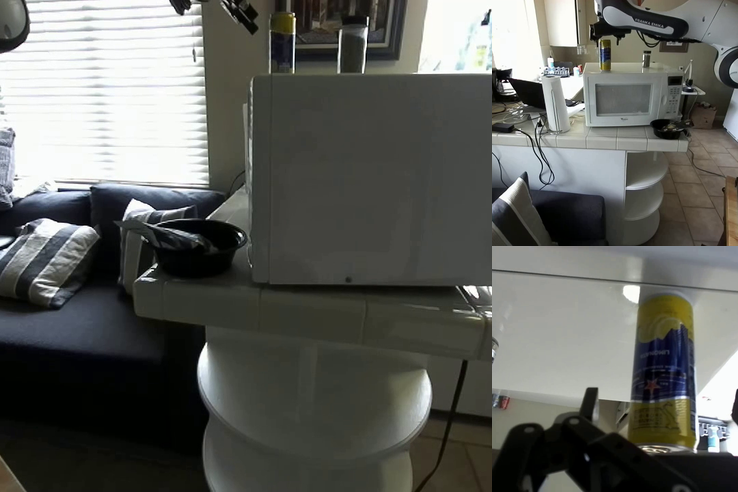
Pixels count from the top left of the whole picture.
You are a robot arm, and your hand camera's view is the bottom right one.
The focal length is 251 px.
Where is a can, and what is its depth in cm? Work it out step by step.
Position in the image: (664, 366)
Edges: (632, 372), (695, 373)
Apparent size = √((695 − 632)² + (373 − 372)²) = 63 px
Real size ≈ 5.5 cm
Distance from the camera = focal length × real size ÷ apparent size = 251 × 5.5 ÷ 63 = 21.9 cm
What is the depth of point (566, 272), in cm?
23.1
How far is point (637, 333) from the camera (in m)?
0.249
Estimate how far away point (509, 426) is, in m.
2.210
